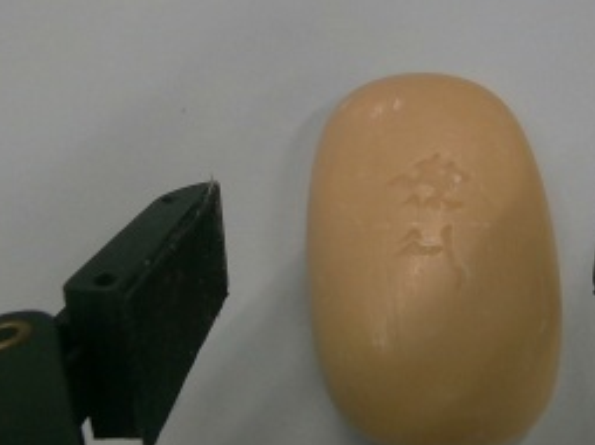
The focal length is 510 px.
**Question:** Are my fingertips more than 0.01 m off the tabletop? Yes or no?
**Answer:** yes

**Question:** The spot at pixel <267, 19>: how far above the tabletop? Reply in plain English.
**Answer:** Its height is 0.000 m.

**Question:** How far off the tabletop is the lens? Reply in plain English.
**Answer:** It's 0.132 m up.

